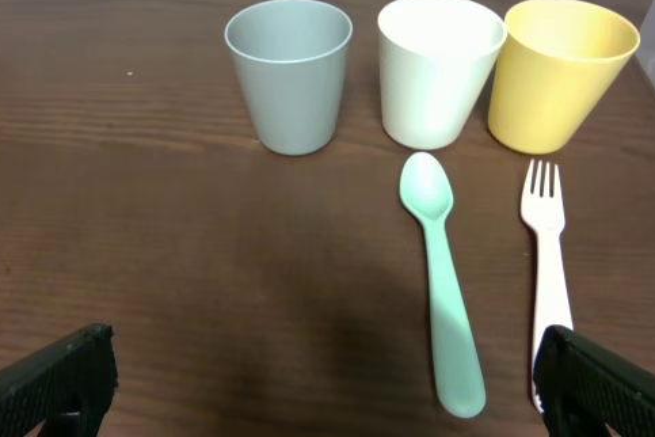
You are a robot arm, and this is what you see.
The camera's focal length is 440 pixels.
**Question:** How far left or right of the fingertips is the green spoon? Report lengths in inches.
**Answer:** 2.7 in right

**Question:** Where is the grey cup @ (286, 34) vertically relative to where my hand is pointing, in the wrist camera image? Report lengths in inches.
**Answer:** 1.5 in up

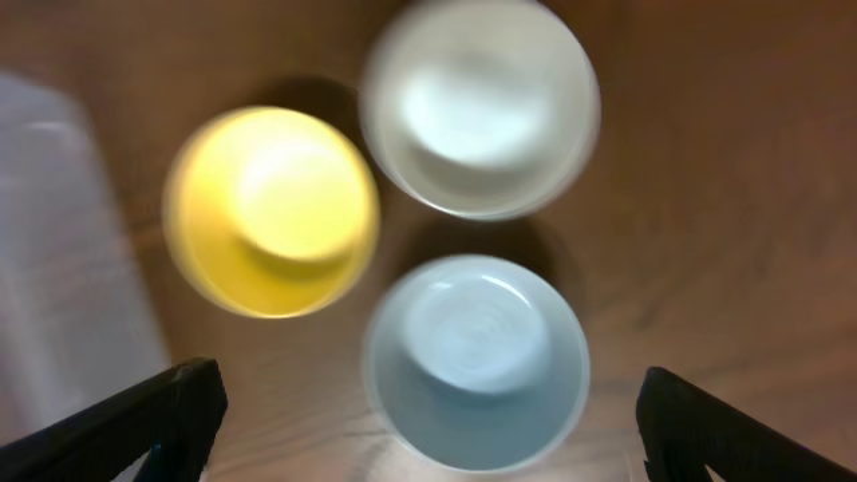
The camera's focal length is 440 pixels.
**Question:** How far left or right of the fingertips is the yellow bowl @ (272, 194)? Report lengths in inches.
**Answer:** 4.1 in left

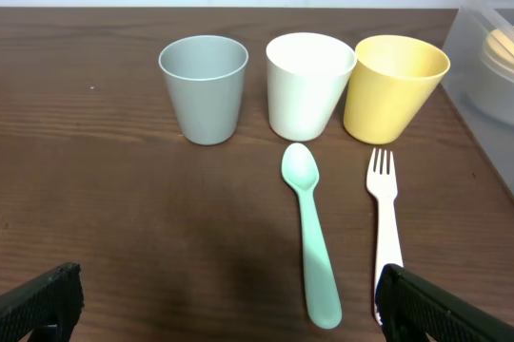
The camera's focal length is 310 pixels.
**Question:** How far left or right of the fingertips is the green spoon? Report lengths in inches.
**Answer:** 2.7 in right

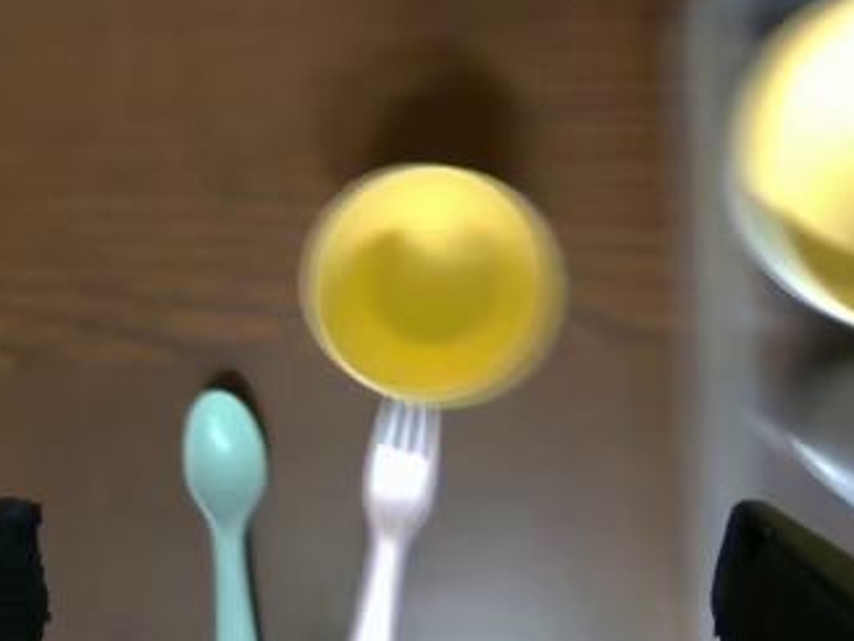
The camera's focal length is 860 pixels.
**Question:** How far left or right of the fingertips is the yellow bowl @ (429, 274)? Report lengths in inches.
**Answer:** 0.8 in right

